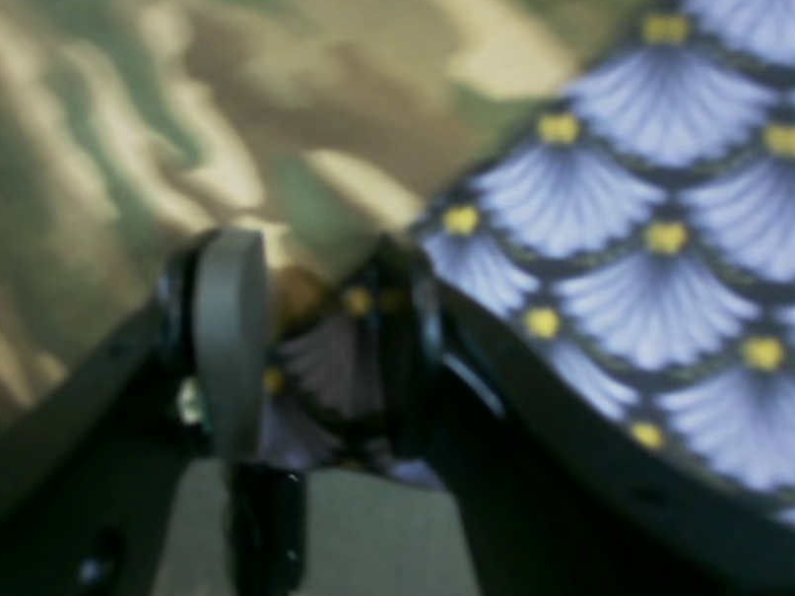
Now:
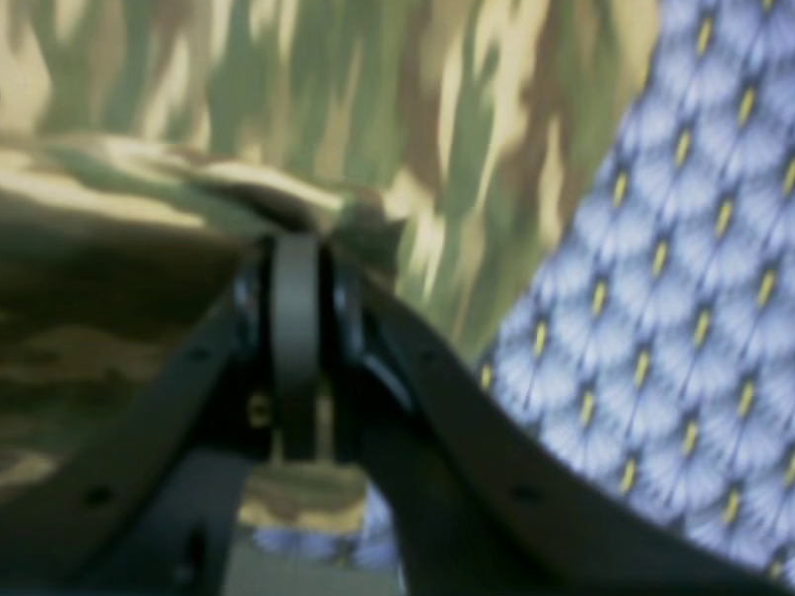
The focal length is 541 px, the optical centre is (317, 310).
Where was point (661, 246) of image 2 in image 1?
out of view
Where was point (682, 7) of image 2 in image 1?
out of view
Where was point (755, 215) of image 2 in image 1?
out of view
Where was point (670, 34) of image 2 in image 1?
out of view
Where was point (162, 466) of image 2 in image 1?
on the gripper
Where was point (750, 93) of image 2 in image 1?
out of view
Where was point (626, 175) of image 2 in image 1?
out of view
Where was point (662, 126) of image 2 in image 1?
out of view
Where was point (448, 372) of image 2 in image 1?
on the gripper
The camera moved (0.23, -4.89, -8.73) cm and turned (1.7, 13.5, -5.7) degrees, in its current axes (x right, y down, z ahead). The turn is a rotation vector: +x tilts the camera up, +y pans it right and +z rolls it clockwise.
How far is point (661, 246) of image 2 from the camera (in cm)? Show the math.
In image 1: out of view, so can't triangulate
Depth by eye ≈ 20.3 cm
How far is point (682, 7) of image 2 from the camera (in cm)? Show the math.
In image 1: out of view, so can't triangulate
Depth by eye ≈ 19.8 cm
